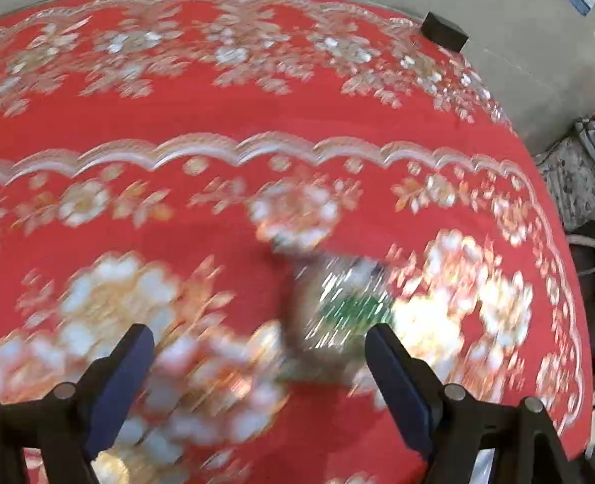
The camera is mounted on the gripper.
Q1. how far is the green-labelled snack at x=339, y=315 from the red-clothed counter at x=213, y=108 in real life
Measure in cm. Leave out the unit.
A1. 15.3

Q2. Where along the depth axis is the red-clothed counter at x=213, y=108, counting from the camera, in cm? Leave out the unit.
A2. 18.7

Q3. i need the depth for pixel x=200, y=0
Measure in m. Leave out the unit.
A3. 0.258

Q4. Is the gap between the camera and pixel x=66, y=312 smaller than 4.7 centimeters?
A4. No.

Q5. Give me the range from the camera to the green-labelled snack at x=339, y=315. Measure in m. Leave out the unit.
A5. 0.128

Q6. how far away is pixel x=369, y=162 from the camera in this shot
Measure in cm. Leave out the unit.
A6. 20.3

